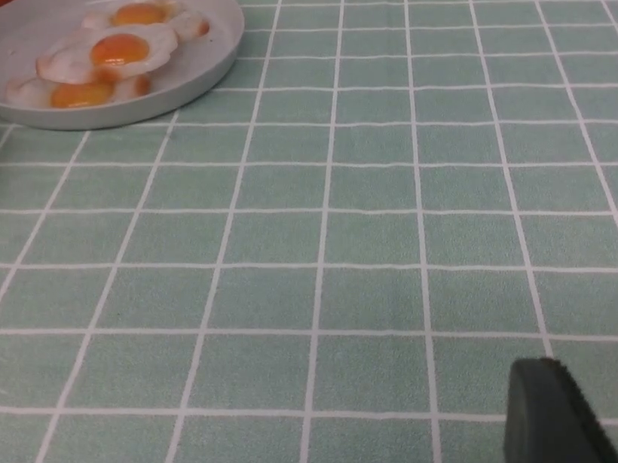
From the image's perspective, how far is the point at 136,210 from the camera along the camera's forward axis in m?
0.361

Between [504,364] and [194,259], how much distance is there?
0.151m

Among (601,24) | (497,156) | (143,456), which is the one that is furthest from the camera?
(601,24)

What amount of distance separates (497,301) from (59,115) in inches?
10.74

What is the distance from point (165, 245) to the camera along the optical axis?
0.339m

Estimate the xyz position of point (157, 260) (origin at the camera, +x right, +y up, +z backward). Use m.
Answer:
(-0.073, -0.014, -0.332)

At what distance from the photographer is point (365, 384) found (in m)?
0.269

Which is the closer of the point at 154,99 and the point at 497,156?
the point at 497,156

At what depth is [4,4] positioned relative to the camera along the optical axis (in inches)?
20.07

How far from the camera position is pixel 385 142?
39.1 cm

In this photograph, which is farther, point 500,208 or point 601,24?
point 601,24

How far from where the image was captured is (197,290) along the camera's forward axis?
0.314 metres

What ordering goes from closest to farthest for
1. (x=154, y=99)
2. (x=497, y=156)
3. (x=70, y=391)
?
1. (x=70, y=391)
2. (x=497, y=156)
3. (x=154, y=99)

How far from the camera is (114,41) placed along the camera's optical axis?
451 millimetres

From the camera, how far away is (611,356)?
0.887ft

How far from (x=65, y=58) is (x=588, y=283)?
0.342 meters

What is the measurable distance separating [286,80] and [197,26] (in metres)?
0.092

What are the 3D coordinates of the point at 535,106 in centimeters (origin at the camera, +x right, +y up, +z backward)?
(13.7, 7.6, -40.9)

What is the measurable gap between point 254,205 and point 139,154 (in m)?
0.086

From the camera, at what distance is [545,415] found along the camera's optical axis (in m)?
0.092

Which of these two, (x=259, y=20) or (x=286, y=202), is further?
(x=259, y=20)

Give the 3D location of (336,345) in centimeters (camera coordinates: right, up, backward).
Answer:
(1.2, -4.8, -28.4)

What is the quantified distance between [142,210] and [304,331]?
12.1 cm
